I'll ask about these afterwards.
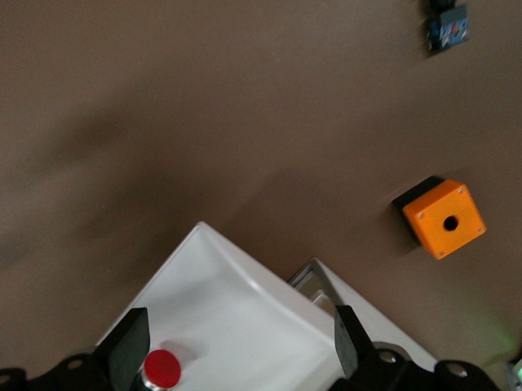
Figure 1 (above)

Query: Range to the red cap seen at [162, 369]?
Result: Roughly 30.9 centimetres.
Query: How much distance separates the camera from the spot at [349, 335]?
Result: The spot at [349, 335] sits about 12.2 centimetres away.
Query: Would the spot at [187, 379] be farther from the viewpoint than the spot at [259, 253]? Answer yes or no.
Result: no
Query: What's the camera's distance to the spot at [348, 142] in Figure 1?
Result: Looks like 42.8 centimetres.
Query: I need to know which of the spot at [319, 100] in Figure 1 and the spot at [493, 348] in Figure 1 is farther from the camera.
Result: The spot at [493, 348] in Figure 1 is further.
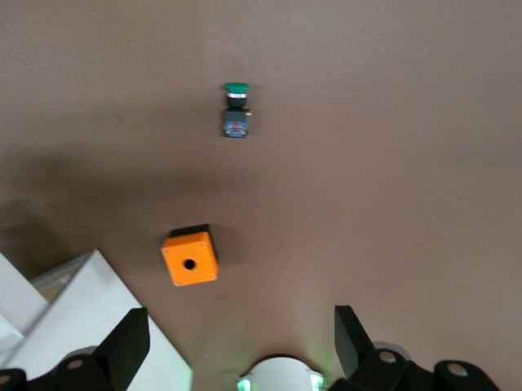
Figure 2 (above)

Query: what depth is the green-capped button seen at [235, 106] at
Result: Around 47.2 centimetres.
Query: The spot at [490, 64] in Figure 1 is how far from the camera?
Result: Roughly 41.4 centimetres.
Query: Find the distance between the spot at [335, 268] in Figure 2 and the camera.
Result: It's about 61.4 centimetres away.
